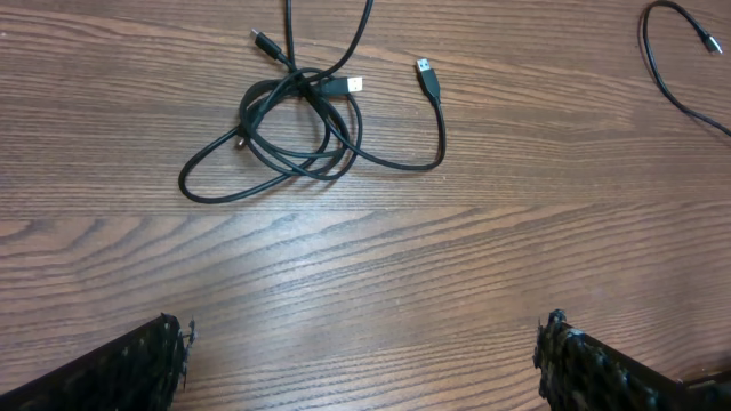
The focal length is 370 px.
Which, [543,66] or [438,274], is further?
[543,66]

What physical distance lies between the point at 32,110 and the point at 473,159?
369 mm

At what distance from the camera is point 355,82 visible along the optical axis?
1.149 feet

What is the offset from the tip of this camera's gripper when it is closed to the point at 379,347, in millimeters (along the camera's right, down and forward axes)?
(12, 87, 221)

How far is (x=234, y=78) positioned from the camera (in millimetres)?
317

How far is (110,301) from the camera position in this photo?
0.861 ft

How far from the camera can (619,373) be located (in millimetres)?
69

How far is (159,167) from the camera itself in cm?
28.7

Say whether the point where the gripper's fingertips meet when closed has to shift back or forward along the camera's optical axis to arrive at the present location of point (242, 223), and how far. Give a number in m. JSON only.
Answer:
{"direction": "forward", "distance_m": 0.204}

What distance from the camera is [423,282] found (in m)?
0.339

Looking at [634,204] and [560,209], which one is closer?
[560,209]

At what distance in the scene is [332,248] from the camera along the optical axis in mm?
318

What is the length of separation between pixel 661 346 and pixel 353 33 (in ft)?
1.567

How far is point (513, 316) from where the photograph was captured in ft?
1.186

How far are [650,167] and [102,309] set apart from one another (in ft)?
1.925

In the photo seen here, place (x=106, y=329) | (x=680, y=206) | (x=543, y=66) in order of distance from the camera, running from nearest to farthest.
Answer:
(x=106, y=329)
(x=543, y=66)
(x=680, y=206)

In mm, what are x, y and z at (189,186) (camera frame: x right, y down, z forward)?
(-140, -15, 291)

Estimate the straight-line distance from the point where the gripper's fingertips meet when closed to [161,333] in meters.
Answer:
0.048

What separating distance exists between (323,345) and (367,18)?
308 millimetres

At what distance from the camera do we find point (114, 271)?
266mm

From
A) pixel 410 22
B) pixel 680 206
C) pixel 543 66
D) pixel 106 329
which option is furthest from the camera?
pixel 680 206

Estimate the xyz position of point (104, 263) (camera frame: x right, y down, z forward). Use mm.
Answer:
(-189, 41, 265)

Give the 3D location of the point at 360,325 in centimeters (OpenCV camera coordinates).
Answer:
(-0.5, 10.2, 31.5)

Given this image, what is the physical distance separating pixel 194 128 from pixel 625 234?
1.528 ft

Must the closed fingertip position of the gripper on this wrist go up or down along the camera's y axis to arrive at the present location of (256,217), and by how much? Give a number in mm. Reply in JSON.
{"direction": "up", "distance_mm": 24}

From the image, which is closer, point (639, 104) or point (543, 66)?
point (543, 66)
